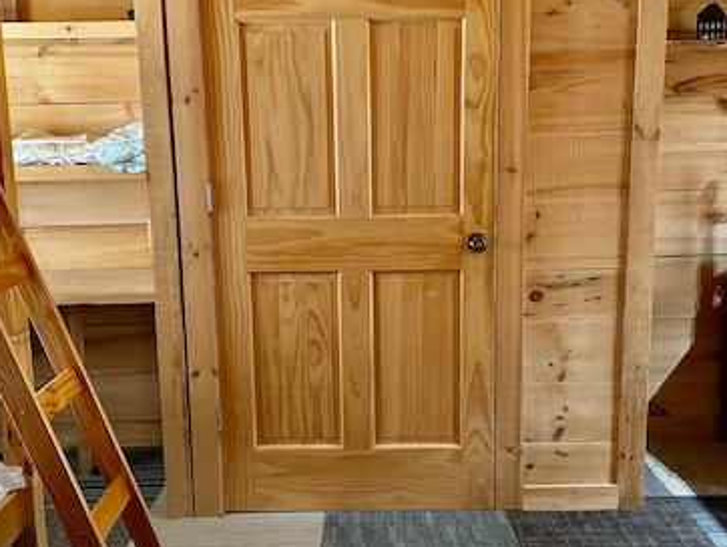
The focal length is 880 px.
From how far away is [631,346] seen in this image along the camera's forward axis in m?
2.77

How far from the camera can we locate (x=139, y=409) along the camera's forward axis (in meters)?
3.54

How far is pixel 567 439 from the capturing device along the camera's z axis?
2.84m

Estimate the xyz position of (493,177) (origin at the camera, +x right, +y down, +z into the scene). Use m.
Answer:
(0.39, -0.29, 2.67)

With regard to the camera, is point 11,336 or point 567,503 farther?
point 567,503

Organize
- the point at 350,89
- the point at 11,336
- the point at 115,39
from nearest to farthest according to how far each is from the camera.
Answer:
the point at 11,336
the point at 350,89
the point at 115,39

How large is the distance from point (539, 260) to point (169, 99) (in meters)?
1.23

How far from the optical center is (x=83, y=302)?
302 centimetres

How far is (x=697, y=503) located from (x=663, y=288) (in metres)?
0.88

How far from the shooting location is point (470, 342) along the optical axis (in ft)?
9.04

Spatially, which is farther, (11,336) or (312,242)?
(312,242)

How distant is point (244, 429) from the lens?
9.22 ft

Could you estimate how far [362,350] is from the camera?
2763mm

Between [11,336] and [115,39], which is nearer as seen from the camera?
[11,336]

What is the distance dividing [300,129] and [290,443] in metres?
0.99

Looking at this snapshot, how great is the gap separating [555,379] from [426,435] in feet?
1.48

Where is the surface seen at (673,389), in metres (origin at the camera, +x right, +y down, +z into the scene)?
(1.24, 0.46, 3.49)

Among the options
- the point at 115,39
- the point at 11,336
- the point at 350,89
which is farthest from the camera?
the point at 115,39

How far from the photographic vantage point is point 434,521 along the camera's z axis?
2760 millimetres

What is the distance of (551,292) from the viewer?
2781 mm

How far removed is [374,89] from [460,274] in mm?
617

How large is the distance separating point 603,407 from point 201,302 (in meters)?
1.32

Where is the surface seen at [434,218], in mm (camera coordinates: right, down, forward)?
(218, -167, 2688)
